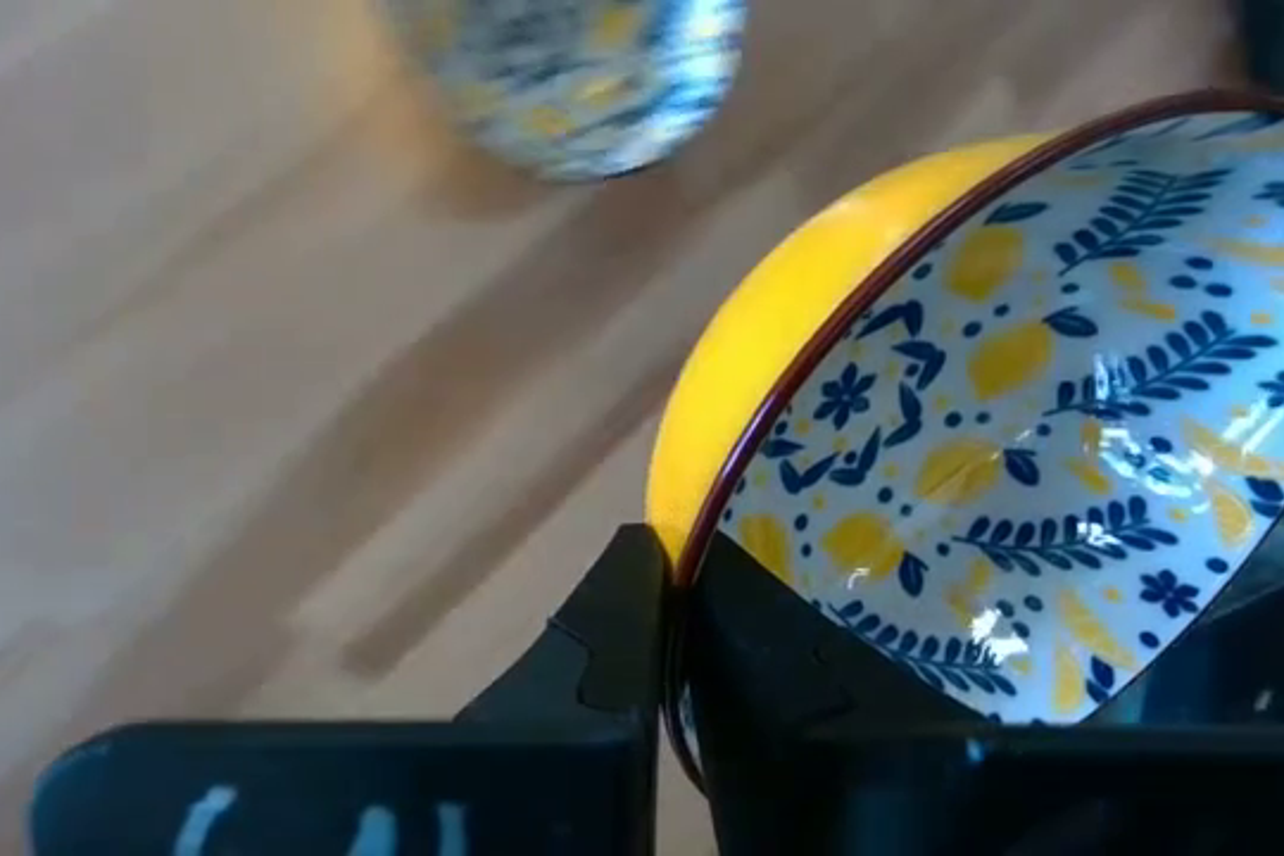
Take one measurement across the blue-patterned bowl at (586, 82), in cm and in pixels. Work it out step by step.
True size ≈ 10.0 cm
Edges: (441, 90), (724, 90)
Size in pixels = 724 − 441 = 283 px
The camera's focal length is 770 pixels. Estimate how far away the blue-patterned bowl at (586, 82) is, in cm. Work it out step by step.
Distance from the camera = focal length × true size / size in pixels = 770 × 10.0 / 283 = 27.2 cm
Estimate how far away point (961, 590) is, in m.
0.149
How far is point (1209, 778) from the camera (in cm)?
3.6
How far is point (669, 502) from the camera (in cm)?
10.0
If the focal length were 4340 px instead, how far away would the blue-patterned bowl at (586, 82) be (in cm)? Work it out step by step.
Distance from the camera = focal length × true size / size in pixels = 4340 × 10.0 / 283 = 153.4 cm
